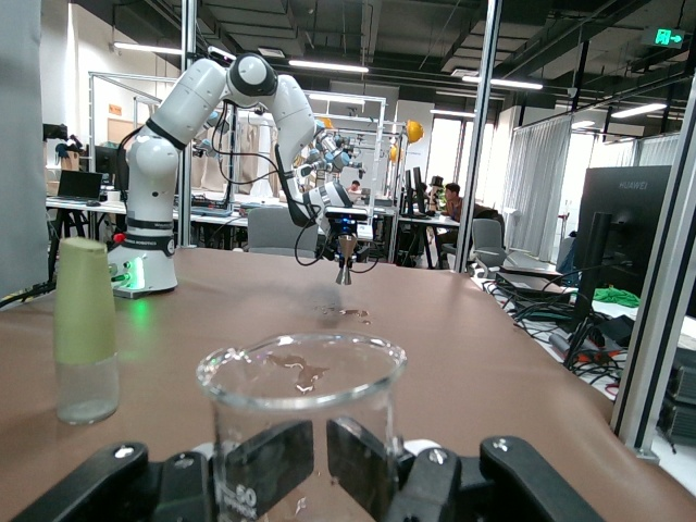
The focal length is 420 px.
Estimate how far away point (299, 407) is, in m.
0.096
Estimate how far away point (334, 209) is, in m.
1.026
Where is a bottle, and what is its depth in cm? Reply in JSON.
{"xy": [85, 310], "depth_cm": 51.8}
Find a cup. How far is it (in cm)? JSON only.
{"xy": [308, 446], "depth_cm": 9.7}
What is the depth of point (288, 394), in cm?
13.7
